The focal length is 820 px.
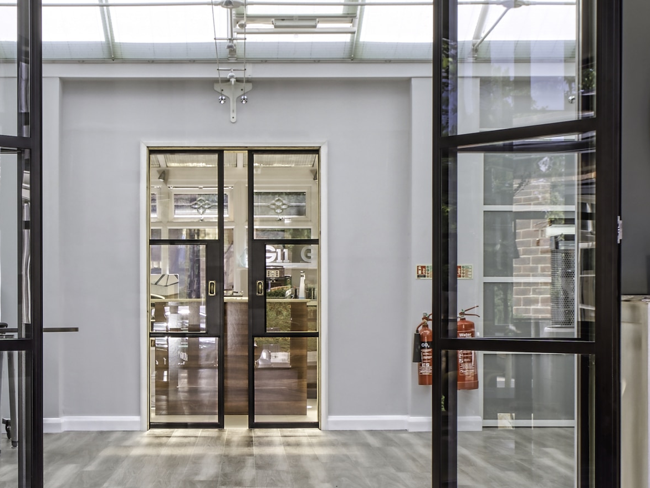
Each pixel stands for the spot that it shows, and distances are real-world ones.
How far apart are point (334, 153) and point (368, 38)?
0.97 m

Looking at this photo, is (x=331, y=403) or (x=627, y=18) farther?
(x=331, y=403)

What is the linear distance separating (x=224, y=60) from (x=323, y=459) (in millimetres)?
3211

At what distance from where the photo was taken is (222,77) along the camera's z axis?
667 cm

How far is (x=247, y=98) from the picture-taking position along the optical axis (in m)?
6.79

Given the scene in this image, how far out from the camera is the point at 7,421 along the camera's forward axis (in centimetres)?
333

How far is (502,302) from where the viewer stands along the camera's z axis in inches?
128

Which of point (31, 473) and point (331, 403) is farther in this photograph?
point (331, 403)

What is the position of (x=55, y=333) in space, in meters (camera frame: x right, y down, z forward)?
(-2.16, 0.71, 6.59)

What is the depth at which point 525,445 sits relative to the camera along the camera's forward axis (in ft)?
10.6

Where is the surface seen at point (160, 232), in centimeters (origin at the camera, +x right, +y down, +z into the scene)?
(-141, -10, 704)

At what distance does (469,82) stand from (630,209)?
0.82 metres

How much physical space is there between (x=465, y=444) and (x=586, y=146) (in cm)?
128

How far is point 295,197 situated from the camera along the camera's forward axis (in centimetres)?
700

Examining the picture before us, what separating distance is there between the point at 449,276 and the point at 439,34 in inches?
40.0

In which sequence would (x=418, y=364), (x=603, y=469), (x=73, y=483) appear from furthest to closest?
1. (x=418, y=364)
2. (x=73, y=483)
3. (x=603, y=469)

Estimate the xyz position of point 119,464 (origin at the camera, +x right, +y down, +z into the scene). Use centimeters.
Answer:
(-134, 145, 538)

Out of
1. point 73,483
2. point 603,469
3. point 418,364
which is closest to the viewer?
point 603,469

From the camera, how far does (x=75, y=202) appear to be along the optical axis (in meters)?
6.77

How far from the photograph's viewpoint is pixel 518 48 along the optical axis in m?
3.30

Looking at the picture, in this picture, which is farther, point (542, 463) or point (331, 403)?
point (331, 403)

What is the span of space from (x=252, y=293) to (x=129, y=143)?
1.63 metres

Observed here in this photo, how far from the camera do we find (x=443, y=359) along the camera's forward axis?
3.31 metres
